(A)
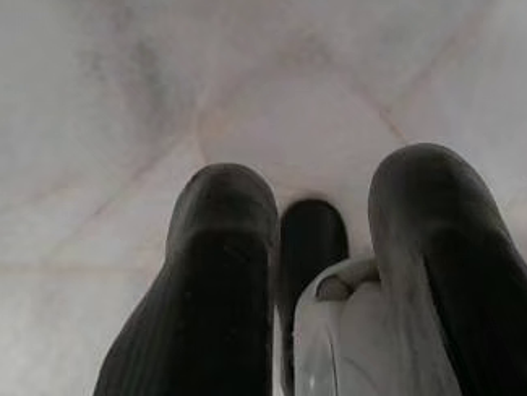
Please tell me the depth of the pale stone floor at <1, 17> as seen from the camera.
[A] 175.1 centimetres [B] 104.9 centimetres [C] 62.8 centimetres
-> C
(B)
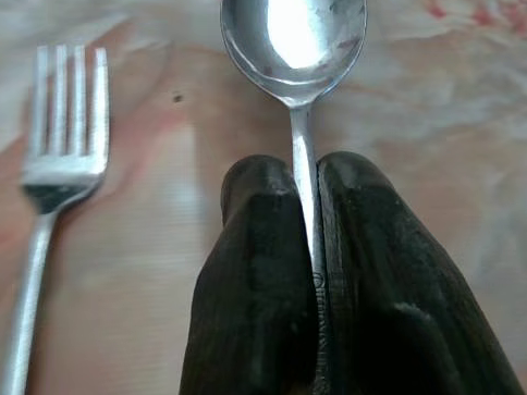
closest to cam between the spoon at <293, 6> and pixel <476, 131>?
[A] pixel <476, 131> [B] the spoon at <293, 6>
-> B
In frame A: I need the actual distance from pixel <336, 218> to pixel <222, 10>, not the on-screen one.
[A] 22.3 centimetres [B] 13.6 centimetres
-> A
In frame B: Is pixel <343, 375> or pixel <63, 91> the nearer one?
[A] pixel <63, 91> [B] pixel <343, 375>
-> B
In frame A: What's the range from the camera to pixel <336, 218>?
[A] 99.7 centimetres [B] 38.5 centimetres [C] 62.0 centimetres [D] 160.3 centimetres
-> C
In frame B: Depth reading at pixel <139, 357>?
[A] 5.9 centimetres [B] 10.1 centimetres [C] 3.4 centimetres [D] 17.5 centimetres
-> B
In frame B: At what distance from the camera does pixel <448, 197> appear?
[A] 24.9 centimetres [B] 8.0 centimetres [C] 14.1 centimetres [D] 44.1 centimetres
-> C
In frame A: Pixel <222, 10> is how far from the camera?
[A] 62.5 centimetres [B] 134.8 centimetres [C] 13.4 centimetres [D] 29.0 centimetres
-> A
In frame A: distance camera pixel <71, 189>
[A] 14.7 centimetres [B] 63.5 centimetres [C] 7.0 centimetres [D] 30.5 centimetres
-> B
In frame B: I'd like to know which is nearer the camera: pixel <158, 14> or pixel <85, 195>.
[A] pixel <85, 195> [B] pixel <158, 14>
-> A
